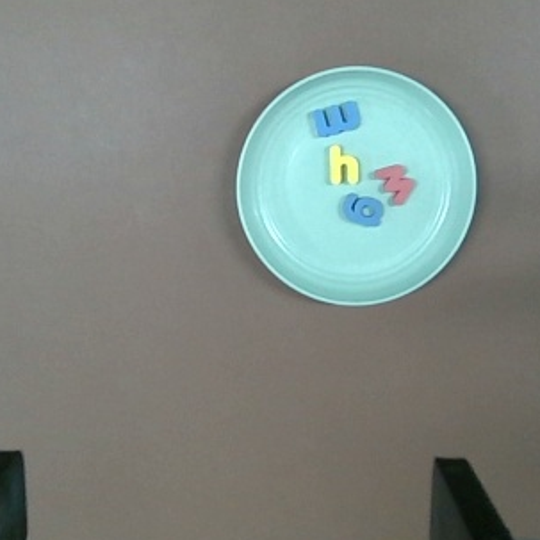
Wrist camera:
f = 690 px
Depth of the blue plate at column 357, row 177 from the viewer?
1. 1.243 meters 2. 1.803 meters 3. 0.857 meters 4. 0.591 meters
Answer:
4.
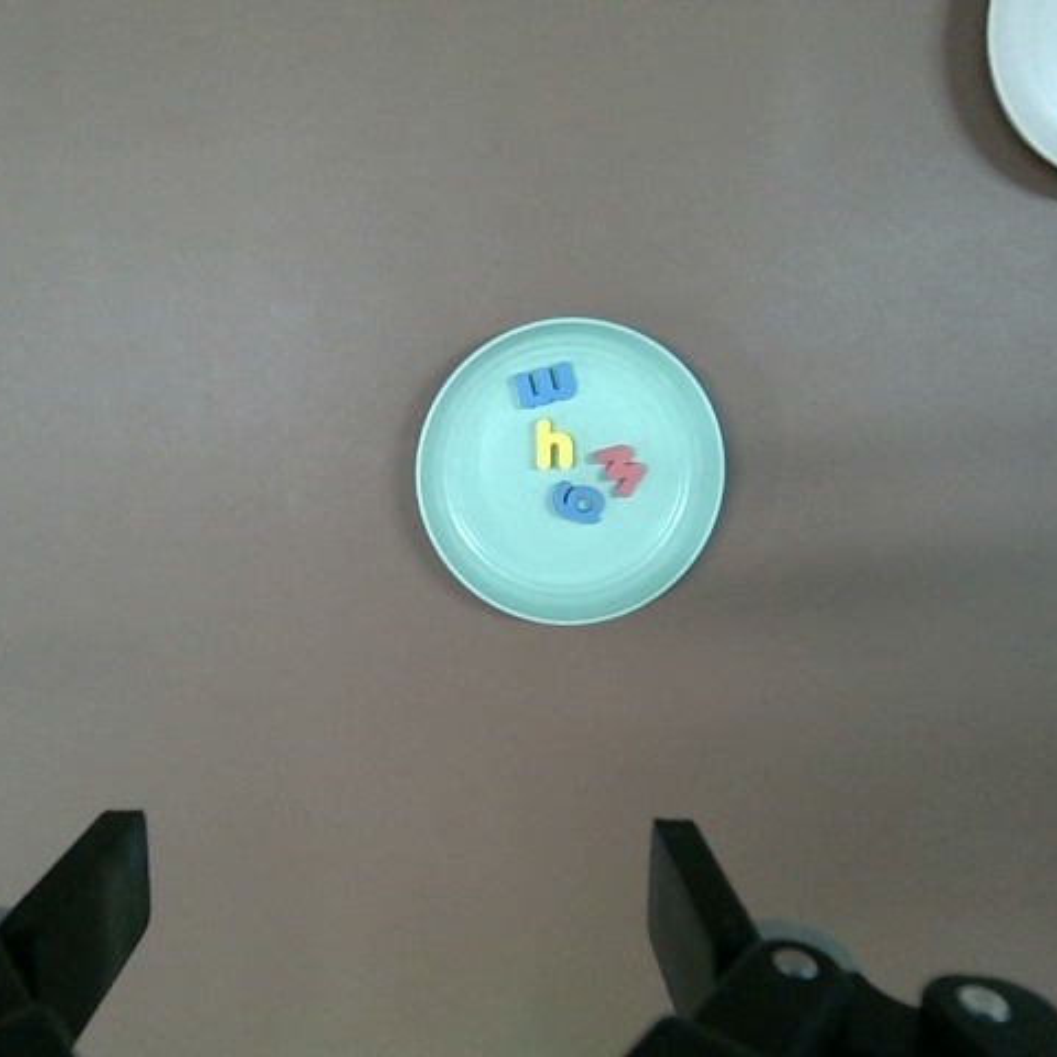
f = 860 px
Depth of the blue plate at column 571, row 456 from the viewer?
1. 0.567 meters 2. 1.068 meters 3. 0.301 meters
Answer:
1.
